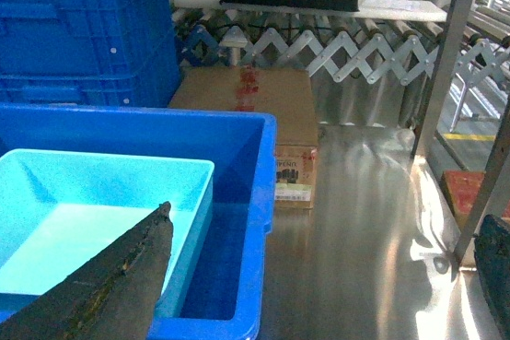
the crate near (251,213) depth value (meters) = 0.38
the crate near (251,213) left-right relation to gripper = left
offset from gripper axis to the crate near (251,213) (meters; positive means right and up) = (-0.05, -0.19)
